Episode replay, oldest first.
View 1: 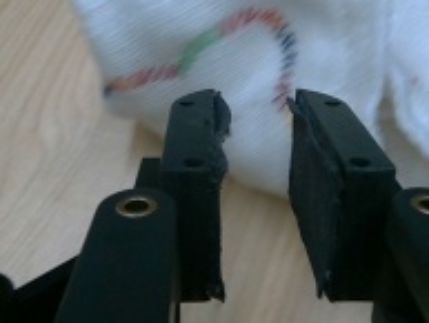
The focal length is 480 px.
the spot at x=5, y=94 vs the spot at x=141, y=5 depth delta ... 6.8 centimetres
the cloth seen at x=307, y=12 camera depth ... 11.3 centimetres
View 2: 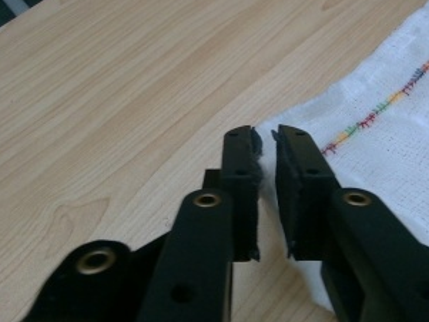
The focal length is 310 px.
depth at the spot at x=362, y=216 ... 6.8 centimetres
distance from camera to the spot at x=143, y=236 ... 14.8 centimetres
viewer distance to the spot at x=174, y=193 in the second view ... 15.6 centimetres
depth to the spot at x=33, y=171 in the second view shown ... 18.0 centimetres
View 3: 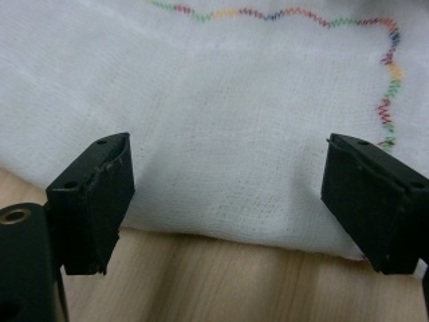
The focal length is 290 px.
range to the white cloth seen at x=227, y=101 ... 11.6 centimetres
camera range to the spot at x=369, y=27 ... 14.2 centimetres
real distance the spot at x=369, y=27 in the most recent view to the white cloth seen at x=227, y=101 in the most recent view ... 8.6 centimetres
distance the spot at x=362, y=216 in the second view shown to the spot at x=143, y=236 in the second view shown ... 10.7 centimetres
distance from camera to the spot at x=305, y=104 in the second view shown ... 16.3 centimetres
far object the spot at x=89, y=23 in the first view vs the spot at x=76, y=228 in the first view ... the spot at x=76, y=228 in the first view
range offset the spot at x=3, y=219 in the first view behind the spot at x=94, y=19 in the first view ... 3.8 centimetres
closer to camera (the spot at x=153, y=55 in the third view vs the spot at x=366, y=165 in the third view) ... the spot at x=366, y=165 in the third view
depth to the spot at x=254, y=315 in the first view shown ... 14.2 centimetres
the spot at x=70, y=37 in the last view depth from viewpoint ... 14.0 centimetres
